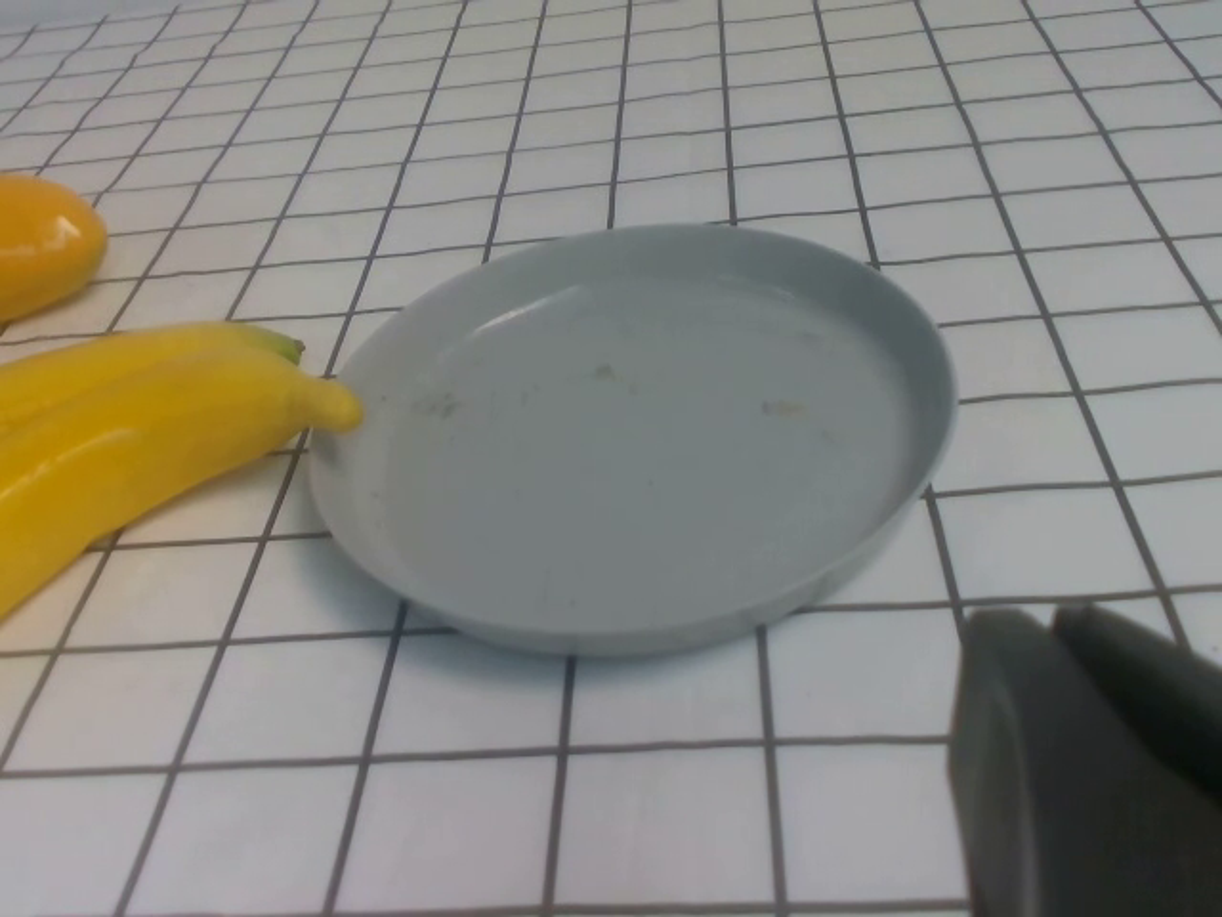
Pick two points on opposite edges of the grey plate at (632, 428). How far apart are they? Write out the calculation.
Real size ~ 18.7 cm
Edge pixels: (312, 440), (948, 440)
Size in pixels = 948 - 312 = 636 px
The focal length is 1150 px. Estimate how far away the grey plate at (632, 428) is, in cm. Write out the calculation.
Depth = focal length * real size / size in pixels = 1150 * 18.7 / 636 = 33.8 cm
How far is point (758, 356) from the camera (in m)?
0.374
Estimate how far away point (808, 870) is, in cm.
24.6
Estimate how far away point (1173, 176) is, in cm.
42.9
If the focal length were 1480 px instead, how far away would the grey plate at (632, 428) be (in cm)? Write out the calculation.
Depth = focal length * real size / size in pixels = 1480 * 18.7 / 636 = 43.5 cm
